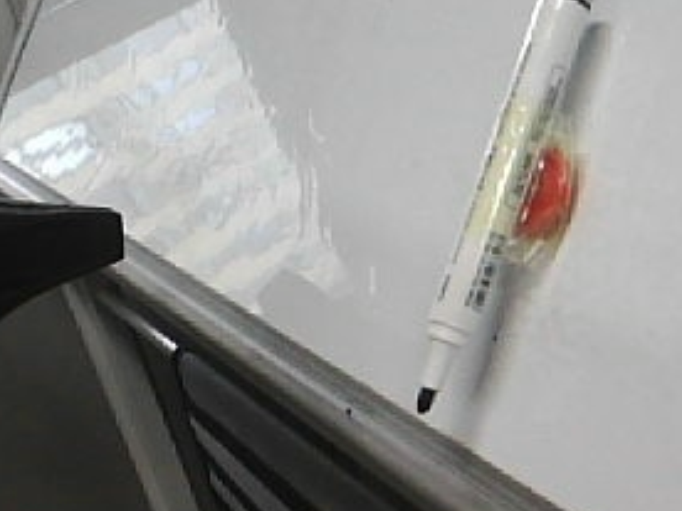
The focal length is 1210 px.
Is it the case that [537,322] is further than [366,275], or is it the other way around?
[366,275]

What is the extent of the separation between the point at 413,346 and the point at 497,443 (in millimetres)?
59

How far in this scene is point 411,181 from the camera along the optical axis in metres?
0.435

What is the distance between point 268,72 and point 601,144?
228 millimetres

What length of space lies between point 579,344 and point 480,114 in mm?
103

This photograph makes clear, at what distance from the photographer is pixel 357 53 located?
49.2 centimetres

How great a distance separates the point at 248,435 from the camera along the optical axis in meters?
0.538

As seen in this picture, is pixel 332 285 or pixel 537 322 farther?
pixel 332 285

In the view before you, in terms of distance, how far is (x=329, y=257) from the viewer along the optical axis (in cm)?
46.8

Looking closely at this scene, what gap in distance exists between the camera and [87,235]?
0.519 meters

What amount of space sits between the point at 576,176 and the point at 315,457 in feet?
0.526

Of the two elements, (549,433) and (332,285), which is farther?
(332,285)

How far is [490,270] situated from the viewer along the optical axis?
358 mm

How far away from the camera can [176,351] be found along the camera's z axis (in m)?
0.593

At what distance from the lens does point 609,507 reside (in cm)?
31.4

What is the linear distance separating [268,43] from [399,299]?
0.603 ft

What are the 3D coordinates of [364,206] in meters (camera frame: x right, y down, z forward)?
(0.009, -0.018, 0.458)

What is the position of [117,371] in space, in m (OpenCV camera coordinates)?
(-0.167, 0.089, 0.942)

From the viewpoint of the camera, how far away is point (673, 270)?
0.320 meters

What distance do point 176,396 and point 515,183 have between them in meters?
0.317

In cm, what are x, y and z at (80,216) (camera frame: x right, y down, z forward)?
(-10.5, -1.5, 51.6)
